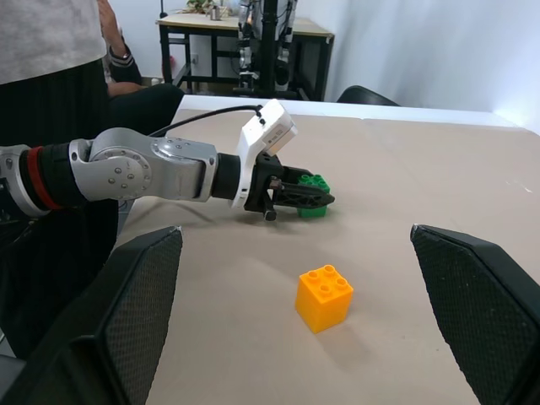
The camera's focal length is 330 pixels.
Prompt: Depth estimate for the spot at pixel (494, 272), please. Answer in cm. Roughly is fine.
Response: Approximately 7 cm.

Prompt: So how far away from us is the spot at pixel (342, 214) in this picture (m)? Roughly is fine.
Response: Approximately 0.40 m.

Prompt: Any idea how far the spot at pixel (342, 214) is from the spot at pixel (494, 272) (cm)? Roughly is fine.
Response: Approximately 33 cm.

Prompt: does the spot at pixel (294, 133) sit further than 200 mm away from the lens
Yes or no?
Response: Yes.

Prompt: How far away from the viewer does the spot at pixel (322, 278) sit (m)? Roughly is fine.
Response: Approximately 0.26 m.

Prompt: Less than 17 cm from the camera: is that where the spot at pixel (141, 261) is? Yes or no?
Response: Yes.

